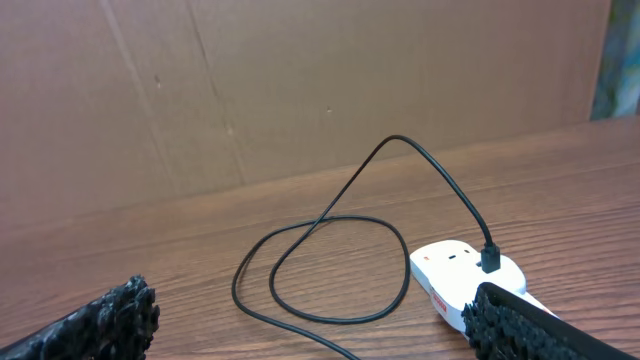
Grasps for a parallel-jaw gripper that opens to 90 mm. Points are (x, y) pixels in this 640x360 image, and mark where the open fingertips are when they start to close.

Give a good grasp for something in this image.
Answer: [[424, 200], [478, 195]]

